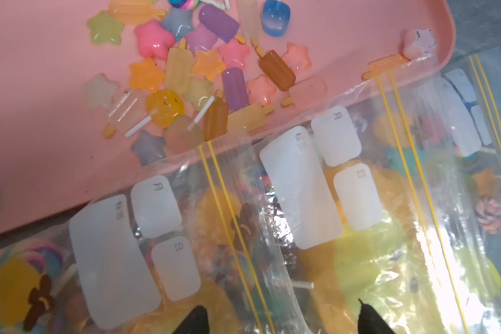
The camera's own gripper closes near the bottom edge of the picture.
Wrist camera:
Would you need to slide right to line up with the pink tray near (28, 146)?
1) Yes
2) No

2

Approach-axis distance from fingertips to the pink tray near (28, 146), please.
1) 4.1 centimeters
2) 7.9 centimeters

2

